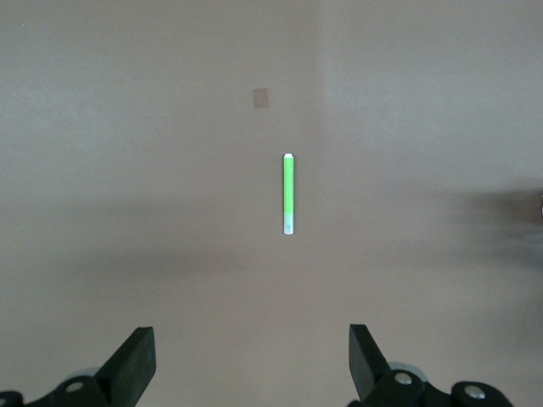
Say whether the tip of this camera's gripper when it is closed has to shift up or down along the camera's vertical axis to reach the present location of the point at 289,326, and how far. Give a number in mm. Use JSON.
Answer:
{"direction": "down", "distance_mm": 150}

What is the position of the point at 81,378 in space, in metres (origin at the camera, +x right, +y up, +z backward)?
(-0.063, -0.056, -0.106)

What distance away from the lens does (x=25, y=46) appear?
496 millimetres

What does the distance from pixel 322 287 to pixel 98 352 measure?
41.8 cm

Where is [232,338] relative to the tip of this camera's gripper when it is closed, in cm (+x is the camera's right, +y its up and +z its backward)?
(-6.4, -17.4, -42.3)

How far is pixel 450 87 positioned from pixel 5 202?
74.6cm

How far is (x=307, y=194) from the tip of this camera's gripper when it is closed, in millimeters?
397

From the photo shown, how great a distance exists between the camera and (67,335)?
0.578m

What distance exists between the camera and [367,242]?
22.20 inches

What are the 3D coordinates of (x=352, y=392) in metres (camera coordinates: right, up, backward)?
(0.147, -0.348, -0.613)

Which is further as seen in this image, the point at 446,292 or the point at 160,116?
the point at 446,292

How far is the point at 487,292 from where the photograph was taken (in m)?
0.585

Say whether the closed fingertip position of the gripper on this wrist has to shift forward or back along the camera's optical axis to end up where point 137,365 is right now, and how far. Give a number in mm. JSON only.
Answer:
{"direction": "back", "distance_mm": 33}

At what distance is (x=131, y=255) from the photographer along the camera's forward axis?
21.92 inches

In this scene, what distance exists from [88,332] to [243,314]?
276mm

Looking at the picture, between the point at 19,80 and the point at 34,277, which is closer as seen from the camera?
the point at 19,80

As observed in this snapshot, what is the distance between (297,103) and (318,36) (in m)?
0.106

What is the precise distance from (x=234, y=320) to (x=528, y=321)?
21.09 inches

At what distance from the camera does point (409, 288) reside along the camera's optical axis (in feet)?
1.904

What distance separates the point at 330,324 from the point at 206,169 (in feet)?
1.142

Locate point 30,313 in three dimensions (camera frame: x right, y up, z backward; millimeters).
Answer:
(-425, -186, -569)

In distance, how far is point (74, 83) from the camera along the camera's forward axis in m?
0.508

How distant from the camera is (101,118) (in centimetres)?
51.8

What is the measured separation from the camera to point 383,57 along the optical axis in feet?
1.680
